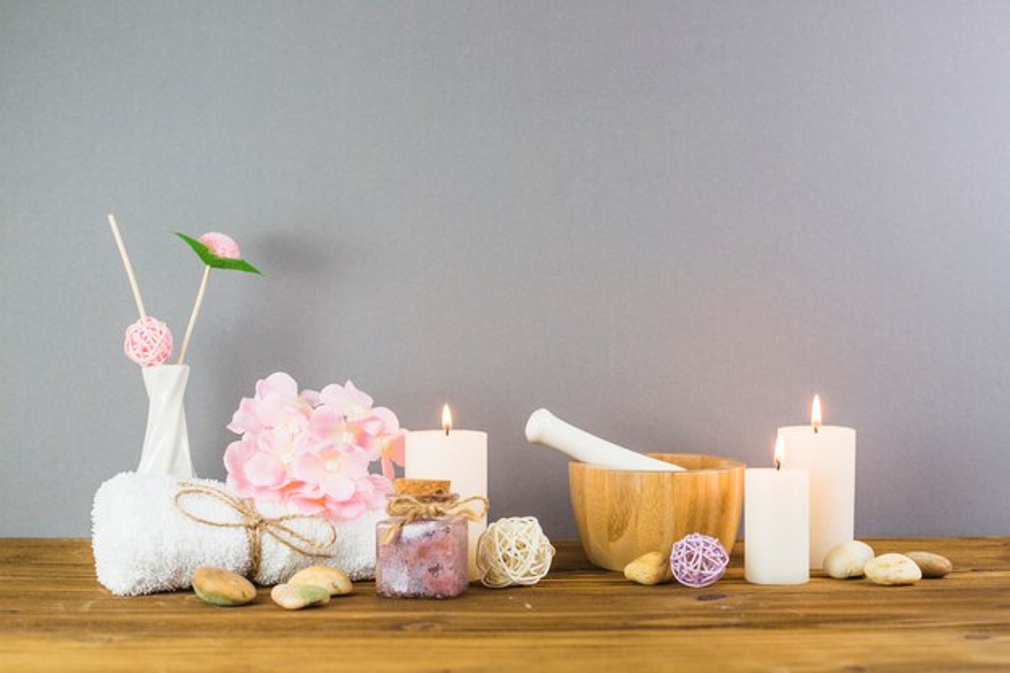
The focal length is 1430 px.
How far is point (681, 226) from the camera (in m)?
1.28
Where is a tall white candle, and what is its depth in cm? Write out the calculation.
Pixel: (452, 467)
Opposite edges: (442, 409), (478, 578)
Size in pixels = √((478 − 442)² + (578 − 409)²) = 173 px
Actual size ≈ 13.3 cm
Depth = focal length × actual size / size in pixels = 1430 × 13.3 / 173 = 109.9 cm
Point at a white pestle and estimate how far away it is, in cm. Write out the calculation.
Pixel: (588, 446)
Opposite edges: (526, 423), (681, 470)
Size in pixels = √((681 − 526)² + (470 − 423)²) = 162 px
Actual size ≈ 12.9 cm
Depth = focal length × actual size / size in pixels = 1430 × 12.9 / 162 = 113.9 cm
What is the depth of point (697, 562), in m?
1.06
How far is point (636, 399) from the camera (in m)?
1.27
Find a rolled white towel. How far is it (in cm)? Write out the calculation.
Pixel: (189, 544)
Opposite edges: (92, 531), (373, 551)
Size in pixels = √((373 − 92)² + (551 − 531)²) = 282 px
Actual size ≈ 20.8 cm
Depth = focal length × actual size / size in pixels = 1430 × 20.8 / 282 = 105.5 cm
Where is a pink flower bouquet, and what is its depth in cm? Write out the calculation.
Pixel: (313, 449)
Opposite edges: (228, 428), (402, 460)
Size in pixels = √((402 − 228)² + (460 − 428)²) = 177 px
Actual size ≈ 13.7 cm
Depth = focal length × actual size / size in pixels = 1430 × 13.7 / 177 = 110.7 cm
